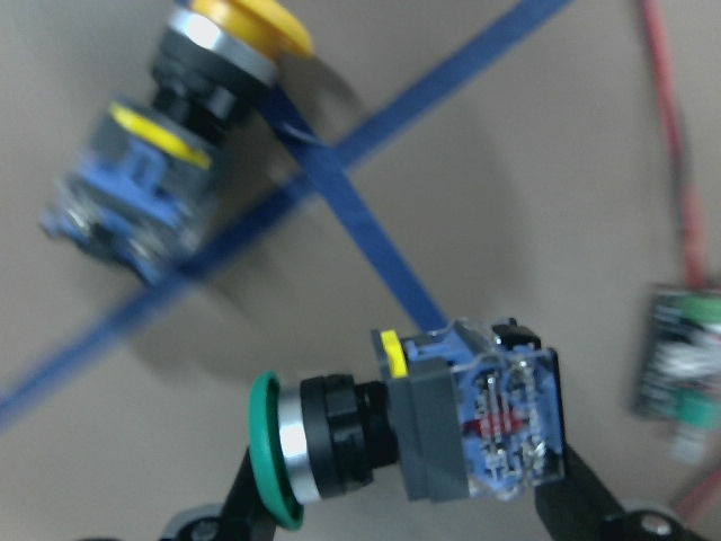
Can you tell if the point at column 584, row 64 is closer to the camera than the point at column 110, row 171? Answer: no
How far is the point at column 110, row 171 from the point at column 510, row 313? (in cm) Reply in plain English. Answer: 13.9 centimetres
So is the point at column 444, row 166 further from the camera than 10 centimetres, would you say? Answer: yes
